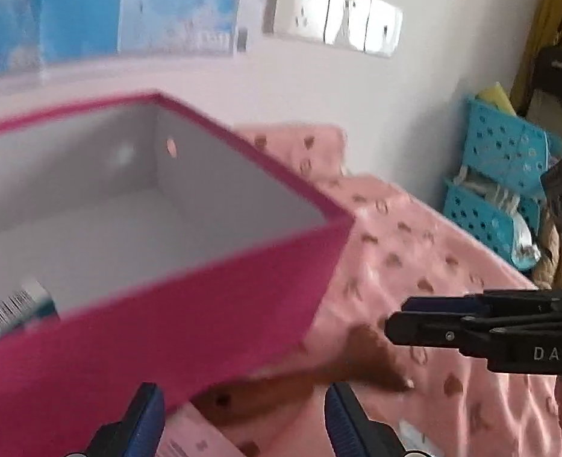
Can you tell how much farther the camera is from the spot at pixel 255,10 than from the spot at pixel 509,349?
=> The spot at pixel 255,10 sits deeper in the scene than the spot at pixel 509,349, by 230 millimetres.
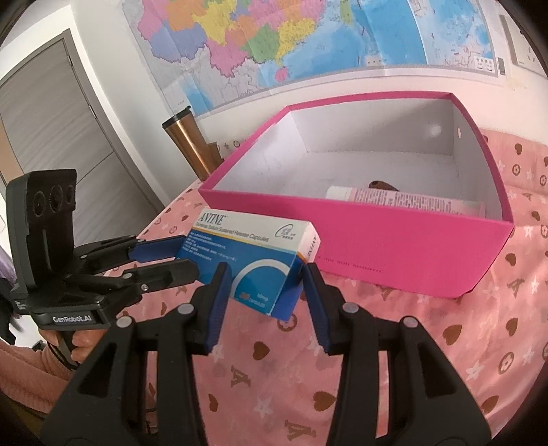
Can you tell how much farther the camera is from the spot at pixel 376,234 than from the spot at pixel 423,220?
=> The spot at pixel 376,234 sits deeper in the scene than the spot at pixel 423,220, by 32 millimetres.
